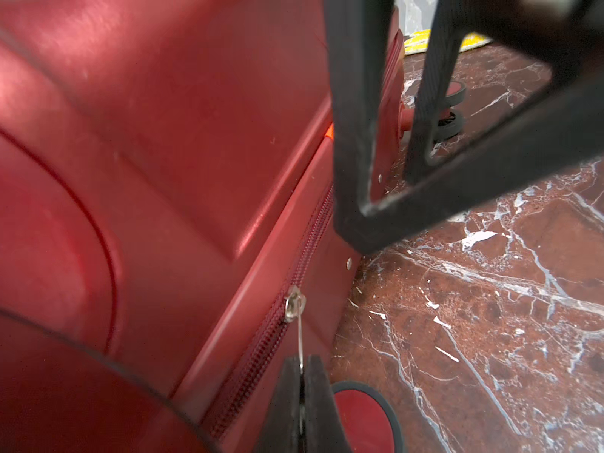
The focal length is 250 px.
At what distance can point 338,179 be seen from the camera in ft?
0.24

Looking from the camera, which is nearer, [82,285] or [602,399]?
[82,285]

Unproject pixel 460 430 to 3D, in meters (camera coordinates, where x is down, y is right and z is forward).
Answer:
(0.120, 0.100, 0.159)

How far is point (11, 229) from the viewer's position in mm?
56

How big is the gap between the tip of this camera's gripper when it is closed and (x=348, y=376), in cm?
12.7

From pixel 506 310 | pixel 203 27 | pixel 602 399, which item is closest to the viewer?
pixel 203 27

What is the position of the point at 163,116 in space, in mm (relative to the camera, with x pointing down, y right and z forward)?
(-30, -40, 74)

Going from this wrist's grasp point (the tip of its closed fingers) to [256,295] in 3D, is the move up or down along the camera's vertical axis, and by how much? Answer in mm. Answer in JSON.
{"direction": "up", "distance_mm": 23}

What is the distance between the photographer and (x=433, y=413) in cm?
16.9

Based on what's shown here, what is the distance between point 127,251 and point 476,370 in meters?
0.21

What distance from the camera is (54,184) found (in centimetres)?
6.2

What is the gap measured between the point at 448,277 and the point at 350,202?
18.8 cm

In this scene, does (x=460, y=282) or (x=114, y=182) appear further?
(x=460, y=282)

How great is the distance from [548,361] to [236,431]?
195 millimetres

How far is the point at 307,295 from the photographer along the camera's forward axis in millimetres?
133

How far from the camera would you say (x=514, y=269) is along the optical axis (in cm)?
20.1

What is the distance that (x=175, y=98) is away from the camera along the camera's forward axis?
0.08 meters

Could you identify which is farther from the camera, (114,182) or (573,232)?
(573,232)

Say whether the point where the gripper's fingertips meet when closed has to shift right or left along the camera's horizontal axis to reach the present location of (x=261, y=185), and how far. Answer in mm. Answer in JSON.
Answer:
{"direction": "left", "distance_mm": 18}

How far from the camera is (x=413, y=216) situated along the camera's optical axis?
6.2 cm

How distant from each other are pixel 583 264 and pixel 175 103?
27.6cm

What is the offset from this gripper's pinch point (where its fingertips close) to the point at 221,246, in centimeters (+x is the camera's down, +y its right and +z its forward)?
(-4.3, -3.1, 0.0)

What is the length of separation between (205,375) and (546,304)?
22.7cm

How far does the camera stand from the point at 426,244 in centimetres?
24.3

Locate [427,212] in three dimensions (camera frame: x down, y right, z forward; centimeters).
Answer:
(-0.3, 3.0, 5.9)

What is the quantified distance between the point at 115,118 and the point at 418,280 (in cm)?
23.2

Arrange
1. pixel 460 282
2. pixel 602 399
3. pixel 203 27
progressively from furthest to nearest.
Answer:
pixel 460 282 > pixel 602 399 > pixel 203 27
